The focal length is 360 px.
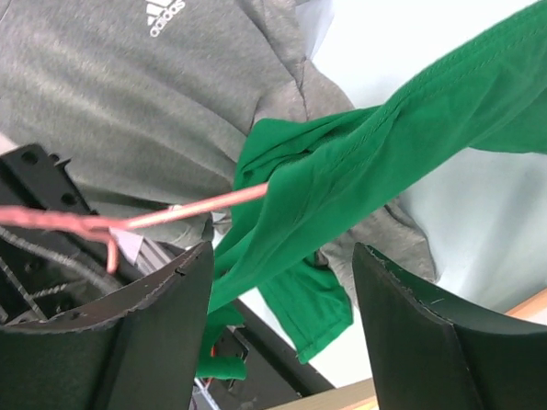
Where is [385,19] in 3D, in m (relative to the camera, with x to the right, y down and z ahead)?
(0.150, -0.247, 0.474)

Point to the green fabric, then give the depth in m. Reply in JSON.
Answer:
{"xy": [355, 160], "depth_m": 0.139}

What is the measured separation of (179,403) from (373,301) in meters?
0.068

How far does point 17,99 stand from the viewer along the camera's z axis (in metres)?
0.378

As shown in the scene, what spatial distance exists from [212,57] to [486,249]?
1.289 ft

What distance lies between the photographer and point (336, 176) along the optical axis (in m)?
0.142

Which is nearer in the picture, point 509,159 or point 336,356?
point 509,159

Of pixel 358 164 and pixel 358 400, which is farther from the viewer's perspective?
pixel 358 400

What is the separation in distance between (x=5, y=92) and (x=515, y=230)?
0.516 m

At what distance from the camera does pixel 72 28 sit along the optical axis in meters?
0.375

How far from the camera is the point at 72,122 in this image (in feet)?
1.352

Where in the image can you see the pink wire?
(171,210)

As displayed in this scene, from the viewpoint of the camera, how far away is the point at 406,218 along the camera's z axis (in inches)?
15.38

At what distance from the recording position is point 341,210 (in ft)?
0.533

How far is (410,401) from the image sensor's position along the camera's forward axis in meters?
0.083

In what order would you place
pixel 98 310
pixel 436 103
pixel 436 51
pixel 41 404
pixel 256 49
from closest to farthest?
pixel 41 404 → pixel 98 310 → pixel 436 103 → pixel 436 51 → pixel 256 49

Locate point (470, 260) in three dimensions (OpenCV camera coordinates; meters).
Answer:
(0.193, 0.055, 0.344)

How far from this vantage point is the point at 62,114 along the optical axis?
0.403m

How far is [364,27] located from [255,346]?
1.586 feet
